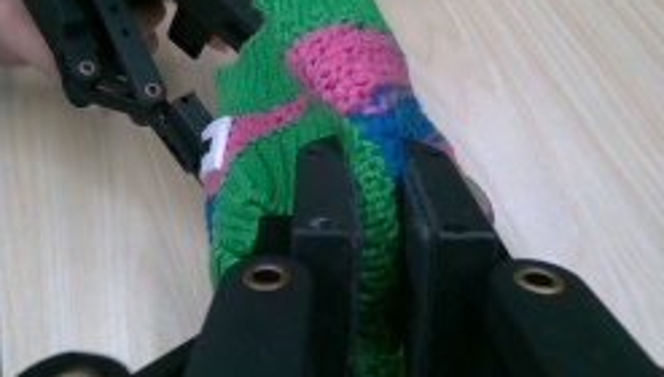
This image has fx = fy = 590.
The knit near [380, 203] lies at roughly 0.09m from the camera.
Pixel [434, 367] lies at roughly 0.08m from the camera.
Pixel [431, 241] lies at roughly 0.08m from the camera.
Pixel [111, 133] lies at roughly 0.31m from the camera.
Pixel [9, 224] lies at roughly 0.28m from the camera.
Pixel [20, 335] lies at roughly 0.26m from the camera.
